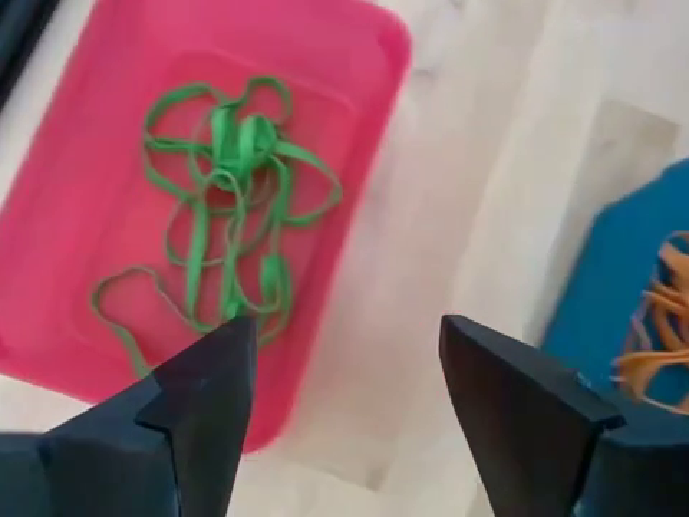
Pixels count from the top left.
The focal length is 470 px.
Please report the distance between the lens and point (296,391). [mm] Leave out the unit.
231

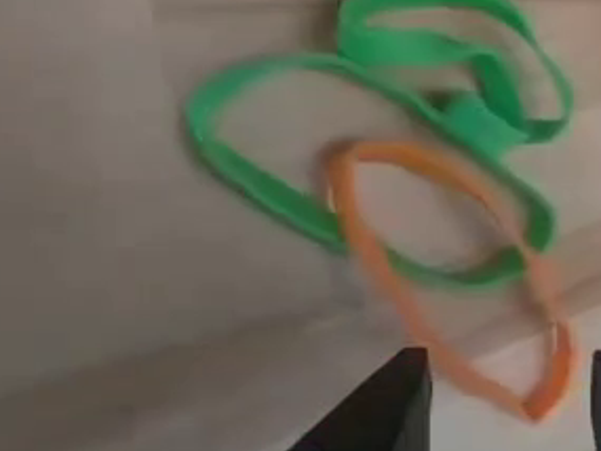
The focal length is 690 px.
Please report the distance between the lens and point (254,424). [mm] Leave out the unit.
121

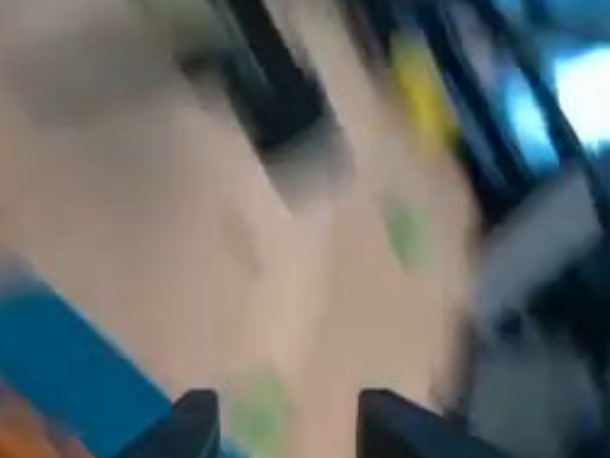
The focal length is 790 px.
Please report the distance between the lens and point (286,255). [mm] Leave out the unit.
445

